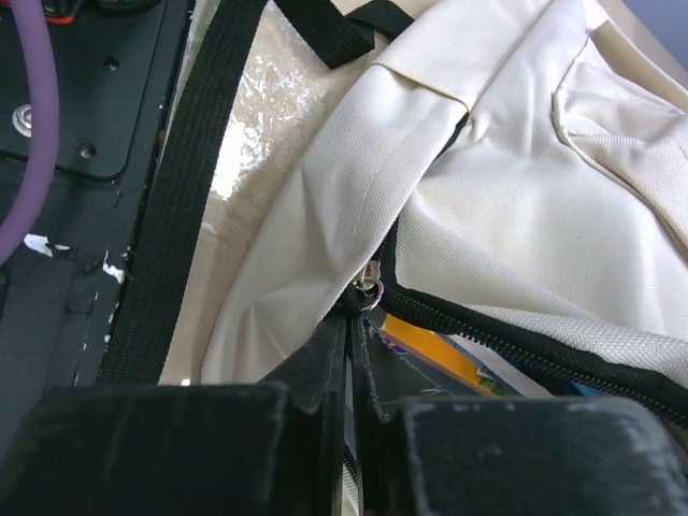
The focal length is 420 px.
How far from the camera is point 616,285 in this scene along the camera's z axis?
0.155 metres

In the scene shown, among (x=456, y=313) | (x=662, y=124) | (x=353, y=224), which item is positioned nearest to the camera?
(x=456, y=313)

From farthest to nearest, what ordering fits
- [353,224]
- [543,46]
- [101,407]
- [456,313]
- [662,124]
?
[543,46]
[662,124]
[353,224]
[456,313]
[101,407]

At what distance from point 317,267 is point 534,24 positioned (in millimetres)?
211

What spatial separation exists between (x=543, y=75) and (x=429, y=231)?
0.118 metres

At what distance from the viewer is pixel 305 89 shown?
245 mm

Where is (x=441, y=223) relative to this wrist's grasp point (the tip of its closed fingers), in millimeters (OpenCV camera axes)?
(34, -33, 7)

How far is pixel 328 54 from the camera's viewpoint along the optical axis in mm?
246

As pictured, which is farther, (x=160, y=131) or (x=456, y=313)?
(x=160, y=131)

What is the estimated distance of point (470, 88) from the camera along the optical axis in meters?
0.205

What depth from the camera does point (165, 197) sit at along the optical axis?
19.9 cm

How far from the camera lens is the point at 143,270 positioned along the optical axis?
193 mm

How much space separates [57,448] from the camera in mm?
31

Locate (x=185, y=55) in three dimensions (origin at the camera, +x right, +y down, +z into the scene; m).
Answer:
(-0.083, -0.103, 0.207)

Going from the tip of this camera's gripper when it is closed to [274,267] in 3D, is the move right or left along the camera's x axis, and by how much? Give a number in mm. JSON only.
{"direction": "left", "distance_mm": 32}

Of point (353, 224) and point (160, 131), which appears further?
point (160, 131)

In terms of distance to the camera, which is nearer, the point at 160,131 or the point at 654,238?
the point at 654,238

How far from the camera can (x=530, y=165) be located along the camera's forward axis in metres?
0.173

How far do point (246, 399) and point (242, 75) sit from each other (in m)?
0.224

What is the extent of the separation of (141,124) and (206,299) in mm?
87

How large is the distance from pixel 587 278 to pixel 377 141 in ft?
0.319

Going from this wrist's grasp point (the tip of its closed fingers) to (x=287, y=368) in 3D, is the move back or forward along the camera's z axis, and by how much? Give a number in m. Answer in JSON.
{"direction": "back", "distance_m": 0.060}

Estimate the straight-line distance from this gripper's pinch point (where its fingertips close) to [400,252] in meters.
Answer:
0.030

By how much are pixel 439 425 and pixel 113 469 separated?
0.024 metres

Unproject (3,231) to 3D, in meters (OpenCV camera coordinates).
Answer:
(-0.108, -0.010, 0.130)

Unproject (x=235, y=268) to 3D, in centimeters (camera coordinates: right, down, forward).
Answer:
(-6.0, 0.2, 21.9)

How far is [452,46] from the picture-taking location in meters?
0.227
